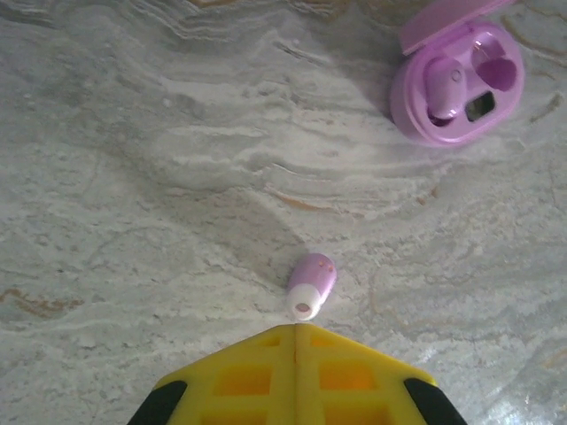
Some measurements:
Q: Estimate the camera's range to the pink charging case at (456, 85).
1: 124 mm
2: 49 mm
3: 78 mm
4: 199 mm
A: 1
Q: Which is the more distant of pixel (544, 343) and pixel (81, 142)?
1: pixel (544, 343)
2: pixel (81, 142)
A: 1
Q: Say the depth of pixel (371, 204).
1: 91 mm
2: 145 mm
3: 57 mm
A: 2
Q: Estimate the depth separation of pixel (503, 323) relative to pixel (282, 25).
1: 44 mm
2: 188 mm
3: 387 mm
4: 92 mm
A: 1
